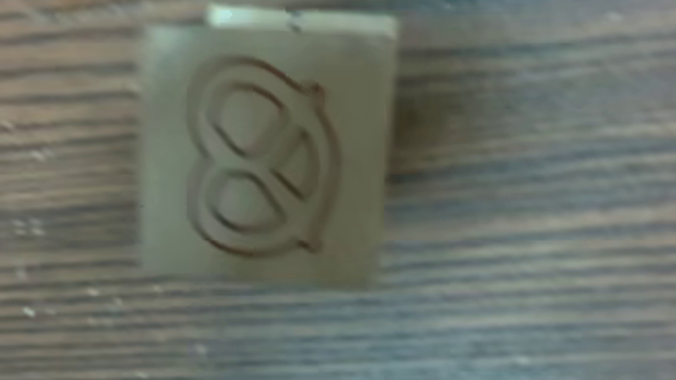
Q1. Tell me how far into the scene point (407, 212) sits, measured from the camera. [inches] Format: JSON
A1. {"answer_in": 5.5}

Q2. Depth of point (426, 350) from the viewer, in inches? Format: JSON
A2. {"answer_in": 5.8}

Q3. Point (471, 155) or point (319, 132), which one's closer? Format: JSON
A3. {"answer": "point (319, 132)"}

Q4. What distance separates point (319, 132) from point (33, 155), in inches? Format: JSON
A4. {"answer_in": 3.6}

